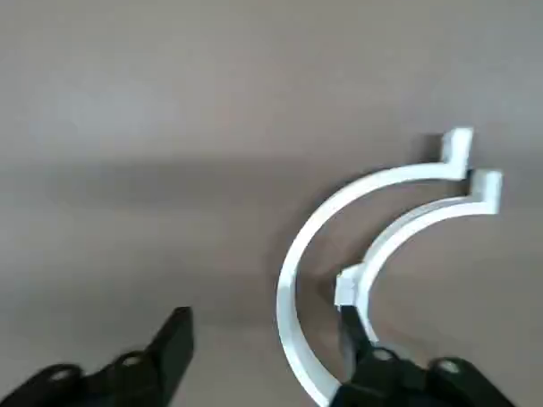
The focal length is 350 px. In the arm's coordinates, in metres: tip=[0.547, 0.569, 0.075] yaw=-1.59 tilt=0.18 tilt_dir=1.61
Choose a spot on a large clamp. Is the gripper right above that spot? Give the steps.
Large clamp: pixel (288, 282)
Spot straight below the gripper: (284, 282)
Error right in the image ≈ 0.002 m
Error up in the image ≈ 0.000 m
Image right, in the arm's axes = (cos(yaw), sin(yaw)) = (cos(-1.59), sin(-1.59)) = (-0.019, -1.000)
Image up, in the arm's axes = (-sin(yaw), cos(yaw)) = (1.000, -0.019)
Move = error right · image right + error up · image up = 0.002 · (-0.019, -1.000) + 0.000 · (1.000, -0.019) = (0.000, -0.002) m
New position = tip + move = (0.547, 0.569) + (0.000, -0.002) = (0.547, 0.567) m
Length of the move = √(0.000² + (-0.002)²) = 0.002 m
Lined up (within 0.02 m)? 0.002 < 0.02, so yes
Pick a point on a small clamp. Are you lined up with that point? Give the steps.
Small clamp: pixel (411, 224)
Spot straight below the gripper: (284, 282)
Error right in the image ≈ 0.065 m
Error up in the image ≈ 0.034 m
Image right, in the arm's axes = (cos(yaw), sin(yaw)) = (cos(-1.59), sin(-1.59)) = (-0.019, -1.000)
Image up, in the arm's axes = (-sin(yaw), cos(yaw)) = (1.000, -0.019)
Move = error right · image right + error up · image up = 0.065 · (-0.019, -1.000) + 0.034 · (1.000, -0.019) = (0.033, -0.066) m
New position = tip + move = (0.547, 0.569) + (0.033, -0.066) = (0.580, 0.503) m
Length of the move = √(0.033² + (-0.066)²) = 0.074 m
Lined up (within 0.02 m)? 0.074 ≥ 0.02, so no
